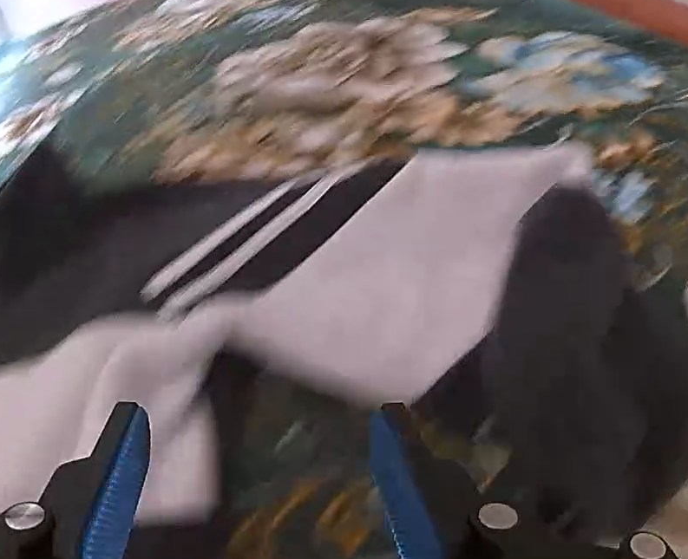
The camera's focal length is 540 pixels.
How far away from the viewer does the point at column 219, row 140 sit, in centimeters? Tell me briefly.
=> Depth: 47.0 centimetres.
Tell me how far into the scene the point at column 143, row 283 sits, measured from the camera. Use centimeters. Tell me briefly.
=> Roughly 29.2 centimetres from the viewpoint.
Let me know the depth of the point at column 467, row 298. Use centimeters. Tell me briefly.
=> 25.6 centimetres from the camera.
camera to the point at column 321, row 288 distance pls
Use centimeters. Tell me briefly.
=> The camera is 28.5 centimetres from the point at column 321, row 288.
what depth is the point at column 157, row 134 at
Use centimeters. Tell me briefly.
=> 50.5 centimetres, roughly.
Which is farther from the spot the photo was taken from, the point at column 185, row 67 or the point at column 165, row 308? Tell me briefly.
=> Farther: the point at column 185, row 67
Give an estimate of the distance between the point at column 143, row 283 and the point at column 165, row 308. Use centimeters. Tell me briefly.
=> Estimated: 2.7 centimetres.
